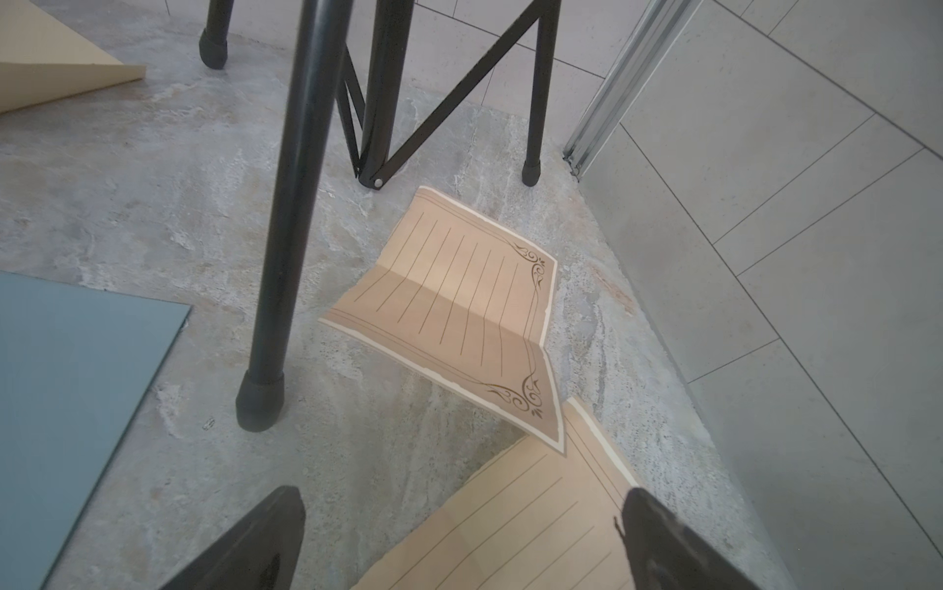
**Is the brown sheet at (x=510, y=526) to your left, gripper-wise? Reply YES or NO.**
NO

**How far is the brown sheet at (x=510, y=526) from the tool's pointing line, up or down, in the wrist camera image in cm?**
down 7.6 cm

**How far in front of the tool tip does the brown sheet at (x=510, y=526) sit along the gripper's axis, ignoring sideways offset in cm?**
around 4.2 cm

